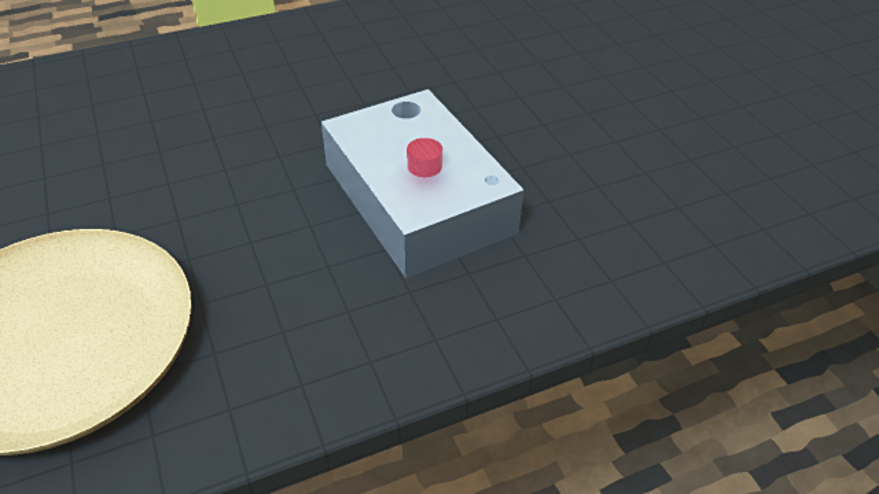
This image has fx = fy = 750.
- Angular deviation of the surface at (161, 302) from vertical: 66 deg
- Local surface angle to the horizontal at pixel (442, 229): 90 deg
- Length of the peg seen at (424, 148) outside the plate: 21 mm
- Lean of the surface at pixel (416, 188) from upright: 90 deg
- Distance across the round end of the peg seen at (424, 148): 34 mm
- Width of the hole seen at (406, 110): 31 mm
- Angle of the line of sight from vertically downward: 44 deg
